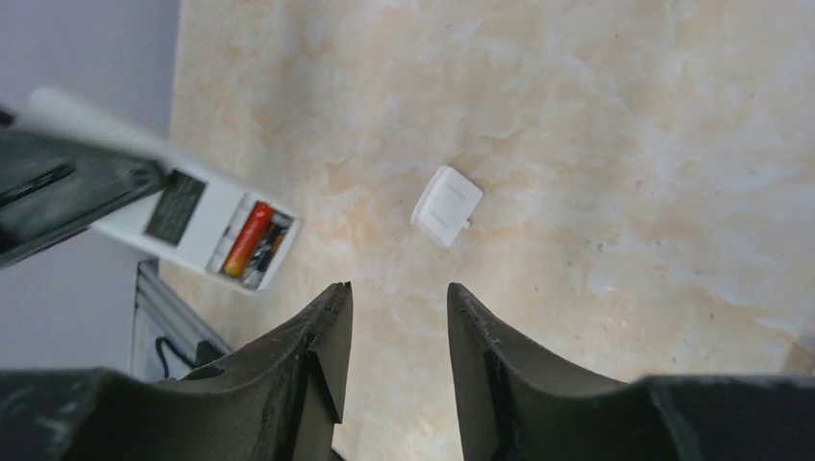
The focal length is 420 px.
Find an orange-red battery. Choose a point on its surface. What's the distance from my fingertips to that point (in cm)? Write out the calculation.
Where the fingertips would meet: at (396, 290), depth ≈ 14.9 cm
Orange-red battery: at (261, 213), depth ≈ 21.6 cm
Forward = object depth − fingertip depth = 21.6 − 14.9 = 6.7 cm
Right of the fingertips ≈ -7.2 cm
Down from the fingertips ≈ -3.1 cm
Distance = √(forward² + right² + down²) = √(6.7² + (-7.2)² + (-3.1)²) = 10.3 cm
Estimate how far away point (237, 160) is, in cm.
44.2
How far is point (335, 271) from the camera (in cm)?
36.2
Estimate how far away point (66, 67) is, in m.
0.482
